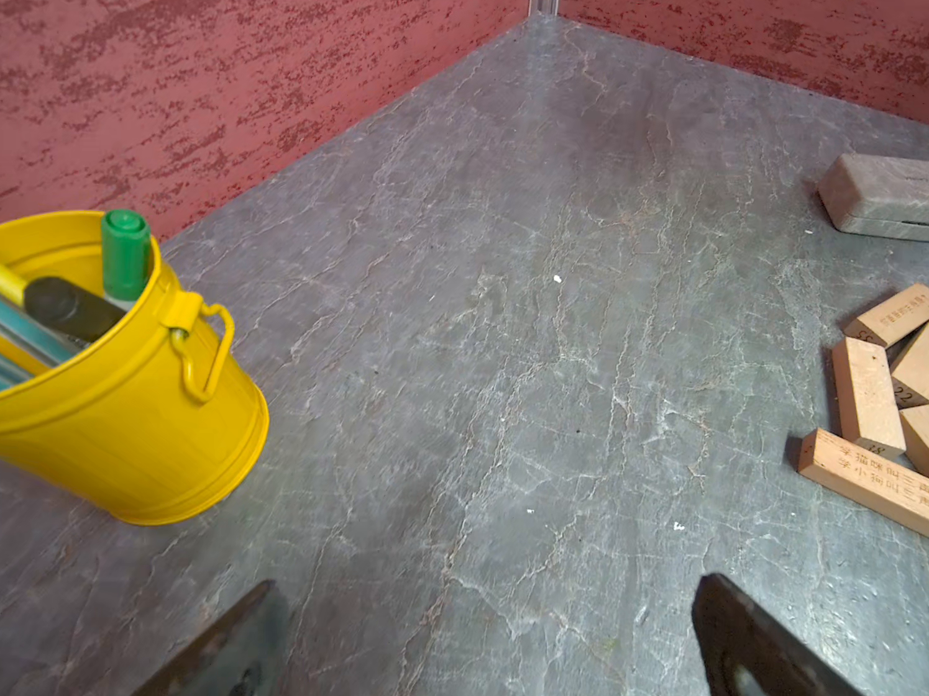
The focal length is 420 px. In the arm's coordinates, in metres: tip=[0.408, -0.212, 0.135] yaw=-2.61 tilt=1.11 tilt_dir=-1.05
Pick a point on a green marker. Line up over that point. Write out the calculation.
Green marker: pixel (127, 251)
Going straight down, the gripper lands at: (490, 645)
Gap right in the image: about -0.139 m
Gap up in the image: about 0.111 m
Image right, in the arm's axes = (cos(yaw), sin(yaw)) = (cos(-2.61), sin(-2.61)) = (-0.862, -0.507)
Image up, in the arm's axes = (-sin(yaw), cos(yaw)) = (0.507, -0.862)
Move = gap right * image right + gap up * image up = -0.139 * (-0.862, -0.507) + 0.111 * (0.507, -0.862) = (0.176, -0.025) m
Target = tip + move = (0.408, -0.212) + (0.176, -0.025) = (0.584, -0.237) m
Length of the move = sqrt(0.176^2 + (-0.025)^2) = 0.178 m
Lined up to begin with (within 0.02 m)? 0.178 >= 0.02, so no
